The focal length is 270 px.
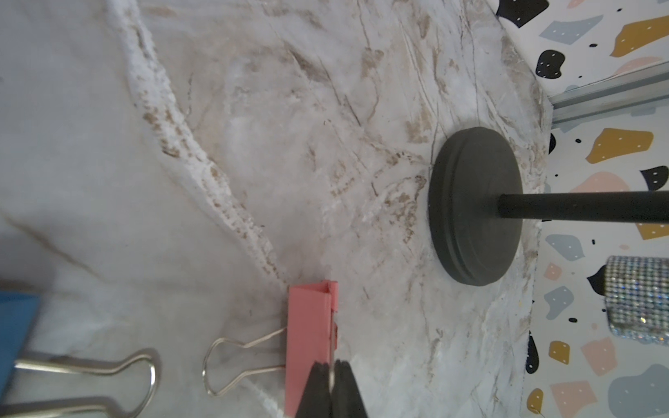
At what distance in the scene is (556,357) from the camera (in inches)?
12.55

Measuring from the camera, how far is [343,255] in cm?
14.3

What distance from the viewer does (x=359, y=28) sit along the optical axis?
15.3 cm

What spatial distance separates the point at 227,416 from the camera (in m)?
0.107

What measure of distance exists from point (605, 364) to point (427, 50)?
354mm

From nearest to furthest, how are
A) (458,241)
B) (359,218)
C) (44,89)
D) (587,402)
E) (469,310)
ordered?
(44,89), (359,218), (458,241), (469,310), (587,402)

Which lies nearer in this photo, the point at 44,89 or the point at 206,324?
the point at 44,89

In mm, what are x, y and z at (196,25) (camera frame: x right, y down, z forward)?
(-52, -64, 105)

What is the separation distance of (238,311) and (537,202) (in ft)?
0.621

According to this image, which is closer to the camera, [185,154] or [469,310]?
[185,154]

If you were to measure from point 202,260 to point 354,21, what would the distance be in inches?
5.33

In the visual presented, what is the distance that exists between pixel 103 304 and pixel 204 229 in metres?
0.037

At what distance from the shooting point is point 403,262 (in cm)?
17.1

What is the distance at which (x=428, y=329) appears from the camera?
0.183 metres

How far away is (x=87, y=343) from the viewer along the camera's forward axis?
84 mm

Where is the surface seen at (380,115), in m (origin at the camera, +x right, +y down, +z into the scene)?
(0.026, -0.050, 0.161)

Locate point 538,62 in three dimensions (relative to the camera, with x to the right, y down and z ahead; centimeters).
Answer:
(23.9, -16.0, 33.1)

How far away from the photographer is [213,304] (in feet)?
0.346

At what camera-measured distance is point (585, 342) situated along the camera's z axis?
11.98 inches

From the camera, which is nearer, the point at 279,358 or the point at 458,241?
the point at 279,358

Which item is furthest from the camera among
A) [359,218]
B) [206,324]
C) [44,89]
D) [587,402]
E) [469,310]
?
[587,402]

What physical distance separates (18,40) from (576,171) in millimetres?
484

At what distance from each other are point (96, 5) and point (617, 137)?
0.479m
